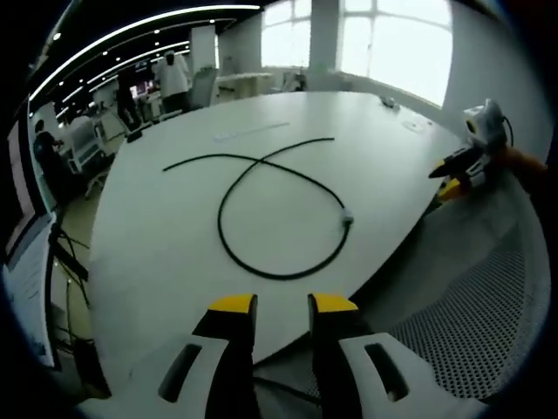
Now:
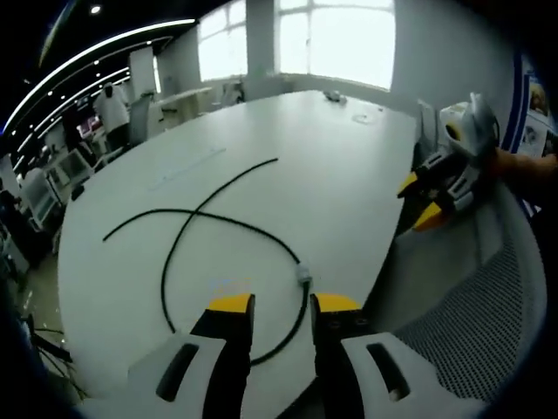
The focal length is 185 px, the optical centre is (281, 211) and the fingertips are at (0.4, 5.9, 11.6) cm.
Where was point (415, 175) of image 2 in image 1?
[443, 161]
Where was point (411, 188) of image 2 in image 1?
[439, 170]
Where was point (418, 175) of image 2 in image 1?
[445, 161]
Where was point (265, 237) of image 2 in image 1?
[318, 187]
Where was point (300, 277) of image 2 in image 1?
[344, 217]
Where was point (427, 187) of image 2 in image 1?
[452, 173]
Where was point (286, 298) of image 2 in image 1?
[328, 233]
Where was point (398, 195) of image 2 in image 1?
[429, 176]
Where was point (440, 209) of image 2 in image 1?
[459, 182]
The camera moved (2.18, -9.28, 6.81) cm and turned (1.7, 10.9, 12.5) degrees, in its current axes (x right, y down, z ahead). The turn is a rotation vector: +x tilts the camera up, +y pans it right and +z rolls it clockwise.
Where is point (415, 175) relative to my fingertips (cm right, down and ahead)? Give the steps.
Match in image 1: (443, 161)
Lens distortion: too large to triangulate
Depth by eye: about 23.4 cm
Right of the camera: about 21.2 cm
Down from the camera: about -5.7 cm
From the fingertips = (right, down, depth) - fingertips = (21.2, -5.7, 23.4) - (0.4, 5.9, 11.6) = (20.8, -11.6, 11.8) cm
Between the fingers? no
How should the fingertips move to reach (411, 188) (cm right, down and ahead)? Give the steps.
Match in image 1: (439, 170)
Lens distortion: too large to triangulate
Depth by eye: about 23.6 cm
Right of the camera: about 20.2 cm
Down from the camera: about -3.7 cm
From the fingertips = (right, down, depth) - fingertips = (20.2, -3.7, 23.6) - (0.4, 5.9, 11.6) = (19.8, -9.6, 12.0) cm
Between the fingers? no
